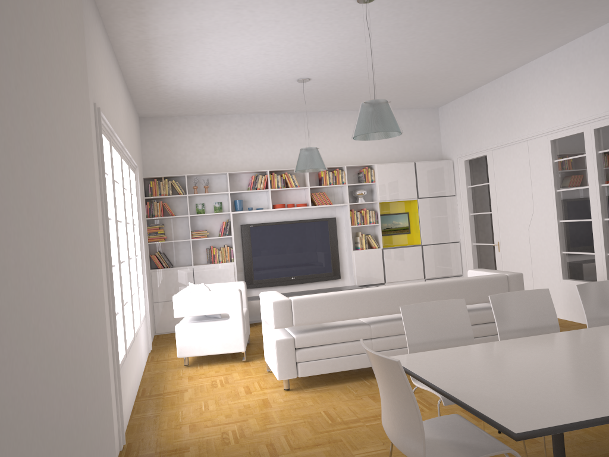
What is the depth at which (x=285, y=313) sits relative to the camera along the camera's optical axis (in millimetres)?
4831

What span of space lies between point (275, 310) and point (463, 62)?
14.2ft

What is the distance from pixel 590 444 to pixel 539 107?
5001 mm

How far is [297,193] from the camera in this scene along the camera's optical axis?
29.9ft

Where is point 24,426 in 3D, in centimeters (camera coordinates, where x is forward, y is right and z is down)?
(120, -64, 47)

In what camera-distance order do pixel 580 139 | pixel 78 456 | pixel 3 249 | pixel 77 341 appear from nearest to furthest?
pixel 3 249, pixel 78 456, pixel 77 341, pixel 580 139

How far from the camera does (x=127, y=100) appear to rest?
263 inches

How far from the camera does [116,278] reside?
4583 millimetres

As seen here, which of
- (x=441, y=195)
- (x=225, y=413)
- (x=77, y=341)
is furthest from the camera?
(x=441, y=195)

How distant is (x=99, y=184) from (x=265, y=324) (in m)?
2.38

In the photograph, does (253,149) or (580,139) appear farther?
(253,149)

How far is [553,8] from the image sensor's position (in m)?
5.35

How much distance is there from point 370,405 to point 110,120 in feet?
11.1

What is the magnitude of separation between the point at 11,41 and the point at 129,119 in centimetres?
566

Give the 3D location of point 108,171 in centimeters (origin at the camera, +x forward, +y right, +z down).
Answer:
(460, -171, -40)

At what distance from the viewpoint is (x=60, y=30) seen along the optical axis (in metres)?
1.96

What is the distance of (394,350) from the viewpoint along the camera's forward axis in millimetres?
5061

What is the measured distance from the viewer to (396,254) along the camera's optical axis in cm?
915

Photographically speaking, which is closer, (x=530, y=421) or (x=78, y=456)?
(x=78, y=456)

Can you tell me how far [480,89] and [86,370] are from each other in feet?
25.9

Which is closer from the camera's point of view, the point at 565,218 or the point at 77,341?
the point at 77,341

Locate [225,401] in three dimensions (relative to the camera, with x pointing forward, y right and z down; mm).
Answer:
(4710, -704, 1647)

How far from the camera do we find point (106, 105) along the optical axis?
4.58m
